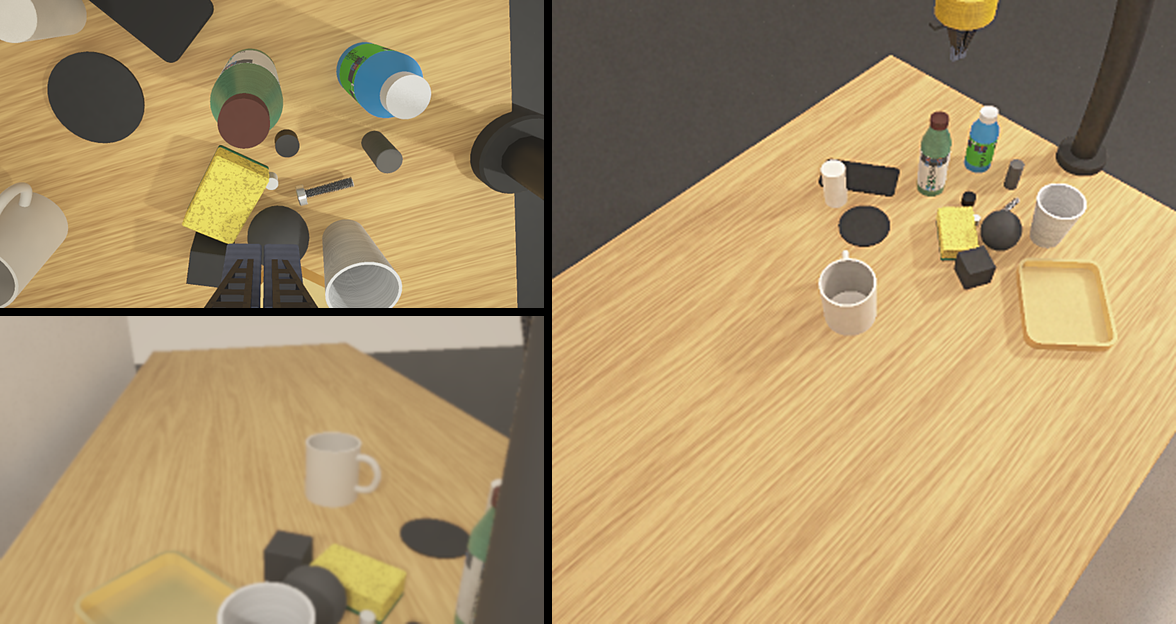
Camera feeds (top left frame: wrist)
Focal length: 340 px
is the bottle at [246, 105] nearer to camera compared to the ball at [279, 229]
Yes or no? yes
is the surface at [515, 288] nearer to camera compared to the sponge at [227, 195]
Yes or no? no
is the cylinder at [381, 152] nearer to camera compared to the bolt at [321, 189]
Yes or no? yes
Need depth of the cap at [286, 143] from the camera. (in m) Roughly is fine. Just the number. 0.34
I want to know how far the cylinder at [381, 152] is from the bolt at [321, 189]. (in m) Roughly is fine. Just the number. 0.08
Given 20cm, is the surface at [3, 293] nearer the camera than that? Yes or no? no
